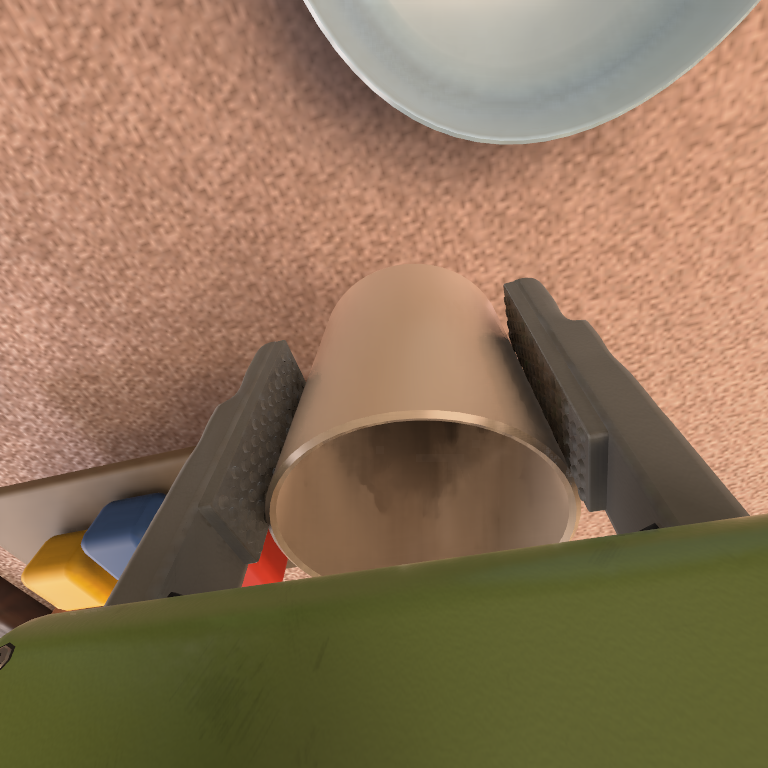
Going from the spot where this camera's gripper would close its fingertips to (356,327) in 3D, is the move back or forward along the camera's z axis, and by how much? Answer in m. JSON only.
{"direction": "back", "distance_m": 0.027}

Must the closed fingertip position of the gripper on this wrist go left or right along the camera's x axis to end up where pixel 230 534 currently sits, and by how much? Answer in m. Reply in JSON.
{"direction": "left", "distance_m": 0.038}

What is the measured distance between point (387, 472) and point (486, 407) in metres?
0.084

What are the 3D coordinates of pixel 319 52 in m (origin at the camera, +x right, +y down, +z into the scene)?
(-0.028, -0.144, 0.179)

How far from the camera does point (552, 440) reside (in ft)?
0.297

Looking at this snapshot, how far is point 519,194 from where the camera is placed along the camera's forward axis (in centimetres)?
21.1

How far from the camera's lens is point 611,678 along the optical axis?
34 mm

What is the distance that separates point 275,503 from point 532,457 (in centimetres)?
7.5

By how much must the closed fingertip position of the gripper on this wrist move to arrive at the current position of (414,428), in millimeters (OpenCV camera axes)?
(9, 38, 36)

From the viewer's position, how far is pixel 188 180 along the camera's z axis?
21.0cm

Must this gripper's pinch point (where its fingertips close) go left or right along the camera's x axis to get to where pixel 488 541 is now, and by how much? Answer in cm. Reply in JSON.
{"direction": "right", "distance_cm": 2.8}

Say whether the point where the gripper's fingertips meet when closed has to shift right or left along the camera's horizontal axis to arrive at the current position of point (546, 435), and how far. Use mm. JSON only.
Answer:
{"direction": "right", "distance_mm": 31}

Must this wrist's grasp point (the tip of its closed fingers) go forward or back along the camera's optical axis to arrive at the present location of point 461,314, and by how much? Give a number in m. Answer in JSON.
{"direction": "back", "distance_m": 0.026}

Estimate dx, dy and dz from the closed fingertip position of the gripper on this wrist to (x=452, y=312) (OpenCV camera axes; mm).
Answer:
(15, -3, -27)

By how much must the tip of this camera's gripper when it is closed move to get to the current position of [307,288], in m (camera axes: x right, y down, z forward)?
(-0.050, -0.038, 0.098)

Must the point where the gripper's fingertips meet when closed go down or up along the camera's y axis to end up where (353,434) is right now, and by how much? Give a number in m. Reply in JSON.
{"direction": "down", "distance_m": 0.038}

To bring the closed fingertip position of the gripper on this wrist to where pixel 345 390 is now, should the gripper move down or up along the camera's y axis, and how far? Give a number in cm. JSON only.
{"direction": "down", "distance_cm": 1.9}

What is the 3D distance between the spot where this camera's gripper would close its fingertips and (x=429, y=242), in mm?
102

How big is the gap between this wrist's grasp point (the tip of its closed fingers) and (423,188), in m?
0.105

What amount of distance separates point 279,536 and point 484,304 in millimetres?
96
